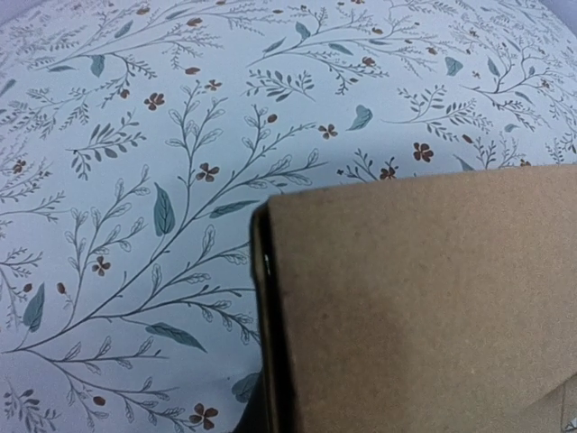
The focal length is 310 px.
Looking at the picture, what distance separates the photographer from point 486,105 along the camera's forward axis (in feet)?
0.732

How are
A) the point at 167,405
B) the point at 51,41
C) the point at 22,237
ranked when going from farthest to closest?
the point at 51,41
the point at 22,237
the point at 167,405

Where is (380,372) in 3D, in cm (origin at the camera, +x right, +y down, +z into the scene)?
(1.5, 2.5, 4.1)

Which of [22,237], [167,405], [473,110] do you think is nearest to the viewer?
[167,405]

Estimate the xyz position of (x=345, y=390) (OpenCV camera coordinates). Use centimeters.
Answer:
(0.9, 2.7, 4.0)

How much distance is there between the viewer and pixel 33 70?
225mm

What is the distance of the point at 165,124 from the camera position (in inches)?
7.78

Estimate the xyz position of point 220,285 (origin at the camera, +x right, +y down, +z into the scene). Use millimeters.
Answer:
(-35, 39, 159)

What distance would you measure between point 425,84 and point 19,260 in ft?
1.111

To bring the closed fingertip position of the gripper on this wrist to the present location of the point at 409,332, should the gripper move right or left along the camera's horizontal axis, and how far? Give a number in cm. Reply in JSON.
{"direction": "right", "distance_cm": 1.9}

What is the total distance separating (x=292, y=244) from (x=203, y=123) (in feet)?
0.566

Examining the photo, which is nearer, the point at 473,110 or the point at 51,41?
the point at 473,110

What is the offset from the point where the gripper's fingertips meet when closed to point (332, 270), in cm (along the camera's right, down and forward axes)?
(0.7, -4.3, -4.5)

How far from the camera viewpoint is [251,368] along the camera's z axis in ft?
0.471

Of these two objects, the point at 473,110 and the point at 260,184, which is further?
the point at 473,110

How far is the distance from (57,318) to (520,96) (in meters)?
0.431

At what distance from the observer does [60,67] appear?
0.224 metres

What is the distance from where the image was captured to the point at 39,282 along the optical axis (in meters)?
0.151

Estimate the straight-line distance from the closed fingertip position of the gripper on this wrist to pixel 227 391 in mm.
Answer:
68

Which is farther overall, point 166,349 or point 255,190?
point 255,190

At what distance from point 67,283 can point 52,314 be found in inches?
0.89

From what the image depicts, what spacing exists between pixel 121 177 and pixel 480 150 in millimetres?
261

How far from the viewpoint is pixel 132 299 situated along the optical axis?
0.153 metres

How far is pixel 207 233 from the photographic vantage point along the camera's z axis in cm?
17.0

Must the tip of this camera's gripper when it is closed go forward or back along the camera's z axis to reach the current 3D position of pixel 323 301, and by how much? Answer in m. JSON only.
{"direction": "back", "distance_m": 0.047}

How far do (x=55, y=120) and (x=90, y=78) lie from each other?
0.163 feet

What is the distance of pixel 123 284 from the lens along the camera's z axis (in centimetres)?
15.6
